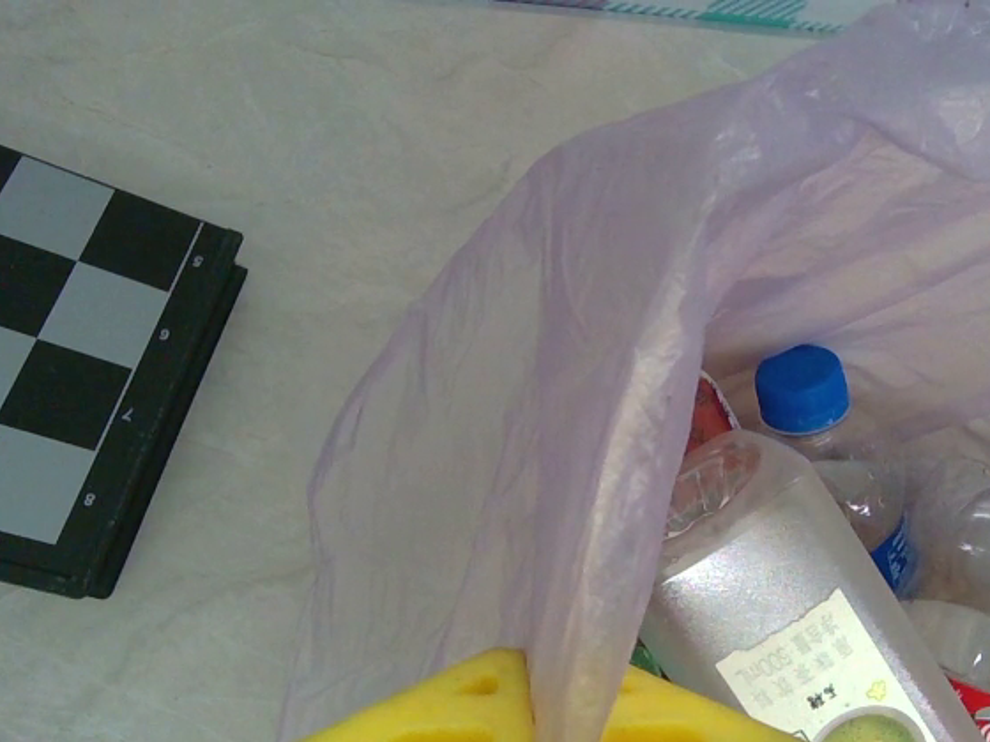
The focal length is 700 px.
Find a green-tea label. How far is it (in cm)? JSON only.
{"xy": [819, 681], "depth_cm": 15.6}
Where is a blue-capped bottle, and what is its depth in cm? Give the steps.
Pixel: (807, 410)
Endpoints: (779, 355), (915, 578)
Span in the image = sqrt((915 - 779)^2 + (578 - 355)^2) = 261 px
True span ≈ 9.3 cm
Distance = focal length * true span / span in the image = 700 * 9.3 / 261 = 24.9 cm
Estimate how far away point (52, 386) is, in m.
0.296
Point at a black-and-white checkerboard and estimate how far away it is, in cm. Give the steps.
Pixel: (108, 290)
Endpoints: (112, 189), (112, 589)
Span in the image = 589 - 189 = 400 px
True span ≈ 18.6 cm
Distance = focal length * true span / span in the image = 700 * 18.6 / 400 = 32.6 cm
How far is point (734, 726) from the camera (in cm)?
6.9
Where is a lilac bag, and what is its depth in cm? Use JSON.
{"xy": [893, 202], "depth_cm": 15.5}
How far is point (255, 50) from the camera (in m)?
0.406
